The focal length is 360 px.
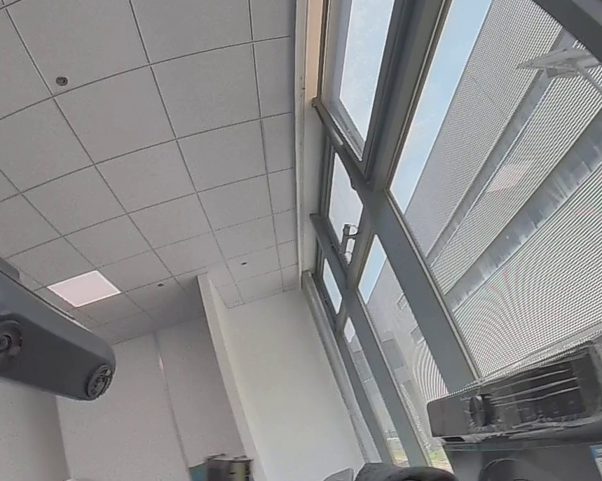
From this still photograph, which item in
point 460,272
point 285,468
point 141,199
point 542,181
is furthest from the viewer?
point 285,468

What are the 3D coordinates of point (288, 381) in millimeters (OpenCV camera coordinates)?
(-197, 1821, 4538)

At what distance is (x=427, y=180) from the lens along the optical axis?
1.715 meters

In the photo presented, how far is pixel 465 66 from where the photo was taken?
121.3cm

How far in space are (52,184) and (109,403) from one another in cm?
335.9

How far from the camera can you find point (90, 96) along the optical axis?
2.078 m

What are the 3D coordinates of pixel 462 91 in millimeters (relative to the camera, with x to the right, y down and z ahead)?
(600, -589, 1267)

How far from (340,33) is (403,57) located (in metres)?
0.823

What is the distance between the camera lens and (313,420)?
4.262m

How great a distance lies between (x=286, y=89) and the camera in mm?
2528

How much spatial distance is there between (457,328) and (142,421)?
14.509ft

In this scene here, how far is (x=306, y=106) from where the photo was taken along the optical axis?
8.797 ft

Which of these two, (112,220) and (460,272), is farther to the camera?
(112,220)

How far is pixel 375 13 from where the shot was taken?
68.34 inches

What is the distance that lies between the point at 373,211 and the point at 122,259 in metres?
2.592

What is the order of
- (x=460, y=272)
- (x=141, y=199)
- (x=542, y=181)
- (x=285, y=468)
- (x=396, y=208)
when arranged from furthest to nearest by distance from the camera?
(x=285, y=468) > (x=141, y=199) > (x=396, y=208) > (x=460, y=272) > (x=542, y=181)

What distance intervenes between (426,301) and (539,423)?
1.472 metres

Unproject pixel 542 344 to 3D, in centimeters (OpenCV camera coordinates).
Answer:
(84.7, 35.9, 107.0)

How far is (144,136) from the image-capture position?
2468 mm

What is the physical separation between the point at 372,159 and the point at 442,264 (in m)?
0.769

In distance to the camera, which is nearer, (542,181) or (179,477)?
(542,181)

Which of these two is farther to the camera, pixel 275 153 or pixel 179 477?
pixel 179 477

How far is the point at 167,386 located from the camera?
461.2 centimetres
